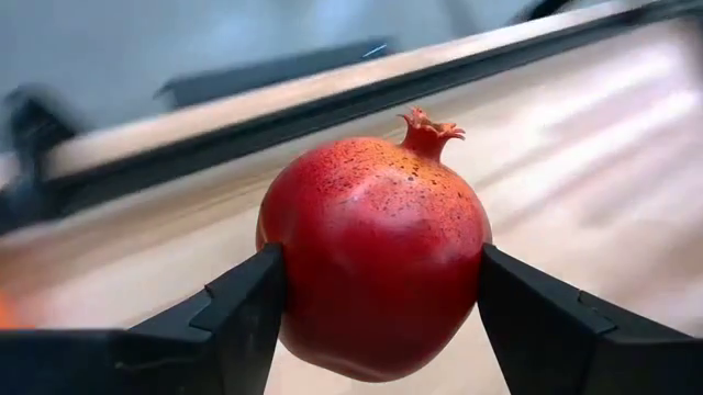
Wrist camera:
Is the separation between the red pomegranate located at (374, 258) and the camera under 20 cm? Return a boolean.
True

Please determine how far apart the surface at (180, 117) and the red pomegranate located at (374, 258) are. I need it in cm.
I get 19.9 cm.

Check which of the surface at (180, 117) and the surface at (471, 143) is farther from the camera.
The surface at (471, 143) is the farther one.

